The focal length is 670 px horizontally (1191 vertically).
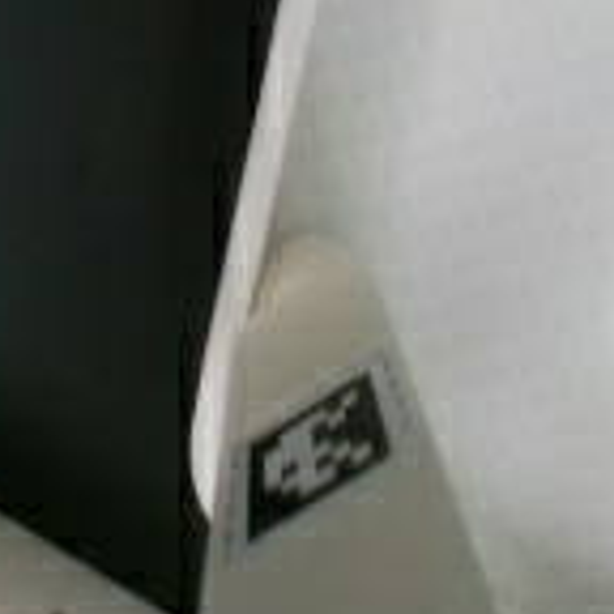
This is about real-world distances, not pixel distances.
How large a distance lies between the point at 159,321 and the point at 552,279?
10.0 cm

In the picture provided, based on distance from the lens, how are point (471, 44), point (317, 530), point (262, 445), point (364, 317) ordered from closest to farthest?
point (317, 530) → point (262, 445) → point (364, 317) → point (471, 44)

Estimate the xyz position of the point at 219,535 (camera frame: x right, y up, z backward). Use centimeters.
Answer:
(-1.2, -1.7, -8.8)

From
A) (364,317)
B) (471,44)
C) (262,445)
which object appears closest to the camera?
(262,445)

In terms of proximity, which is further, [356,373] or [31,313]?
[31,313]

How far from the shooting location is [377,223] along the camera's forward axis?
16.9cm

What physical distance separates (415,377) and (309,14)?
2.57 inches

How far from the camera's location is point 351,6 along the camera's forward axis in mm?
162

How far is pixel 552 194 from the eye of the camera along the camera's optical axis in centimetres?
17.0

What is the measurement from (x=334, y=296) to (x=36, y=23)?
0.083m

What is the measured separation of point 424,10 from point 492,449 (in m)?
0.067

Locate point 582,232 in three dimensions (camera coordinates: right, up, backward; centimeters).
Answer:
(6.9, 1.0, -17.2)

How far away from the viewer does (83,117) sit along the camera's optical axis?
0.541ft

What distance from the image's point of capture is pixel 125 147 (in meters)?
0.166

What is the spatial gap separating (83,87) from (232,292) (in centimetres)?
5.2

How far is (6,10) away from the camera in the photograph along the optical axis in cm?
16.1

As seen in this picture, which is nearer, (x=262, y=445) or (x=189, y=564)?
(x=262, y=445)

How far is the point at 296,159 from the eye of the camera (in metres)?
0.166

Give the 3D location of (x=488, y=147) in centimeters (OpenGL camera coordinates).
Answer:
(4.5, 2.2, -16.8)

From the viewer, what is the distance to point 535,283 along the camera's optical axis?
173 mm

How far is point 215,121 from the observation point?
0.166m

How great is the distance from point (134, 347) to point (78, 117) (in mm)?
35

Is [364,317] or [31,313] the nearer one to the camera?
[364,317]
